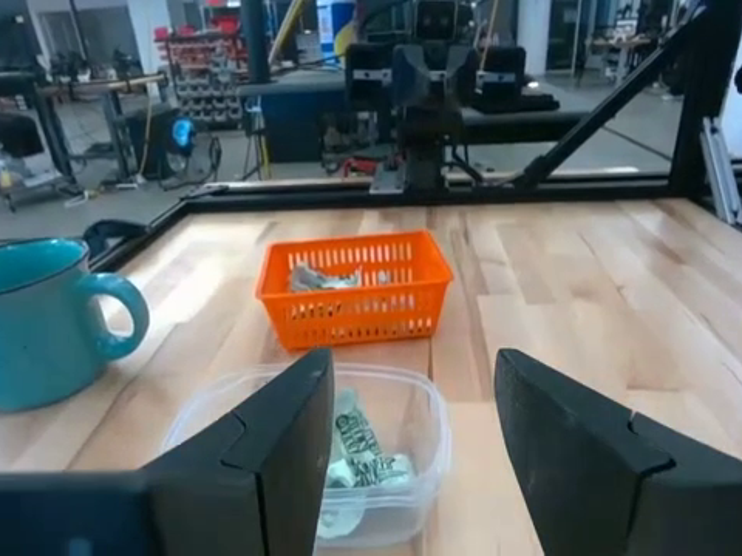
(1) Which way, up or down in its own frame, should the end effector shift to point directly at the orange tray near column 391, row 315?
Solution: down
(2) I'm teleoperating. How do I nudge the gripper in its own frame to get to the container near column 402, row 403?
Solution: right 8 mm, down 107 mm, forward 149 mm
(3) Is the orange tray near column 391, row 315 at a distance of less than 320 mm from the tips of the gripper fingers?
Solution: yes
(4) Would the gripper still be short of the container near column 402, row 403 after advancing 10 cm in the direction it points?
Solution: yes
